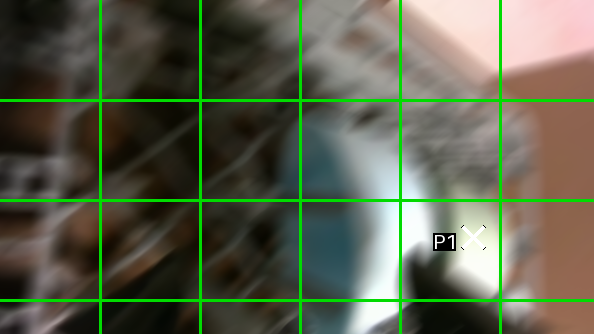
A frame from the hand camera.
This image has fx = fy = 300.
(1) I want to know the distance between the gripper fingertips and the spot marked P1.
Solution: 18.7 cm.
